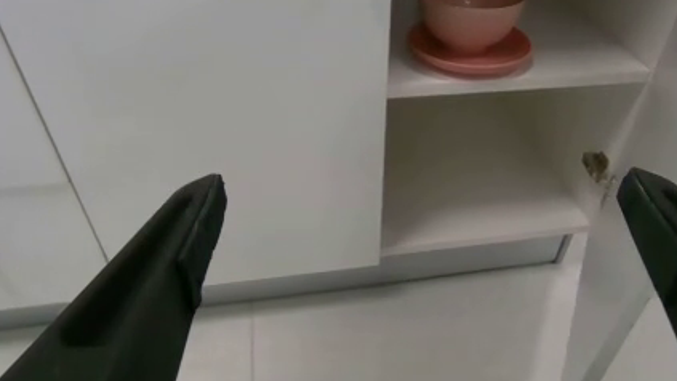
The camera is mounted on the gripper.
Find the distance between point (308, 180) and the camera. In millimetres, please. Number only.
715
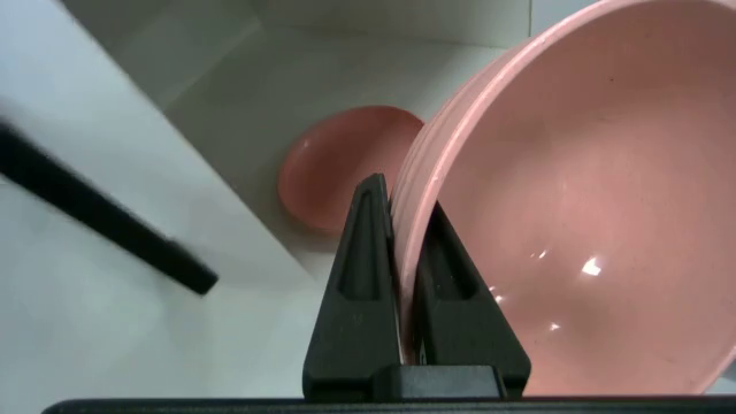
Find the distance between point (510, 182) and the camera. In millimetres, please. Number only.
162
